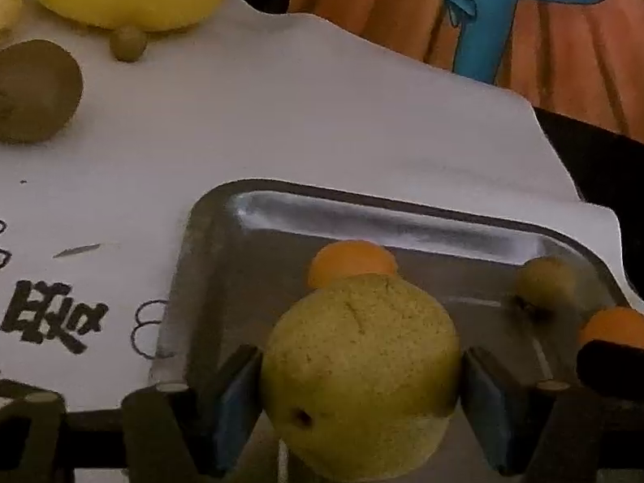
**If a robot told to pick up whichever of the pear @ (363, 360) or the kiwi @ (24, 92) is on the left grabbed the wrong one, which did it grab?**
The pear.

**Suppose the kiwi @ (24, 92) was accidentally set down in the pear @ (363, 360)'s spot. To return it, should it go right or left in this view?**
Left.

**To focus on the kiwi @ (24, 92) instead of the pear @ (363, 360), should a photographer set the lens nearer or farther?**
Farther.

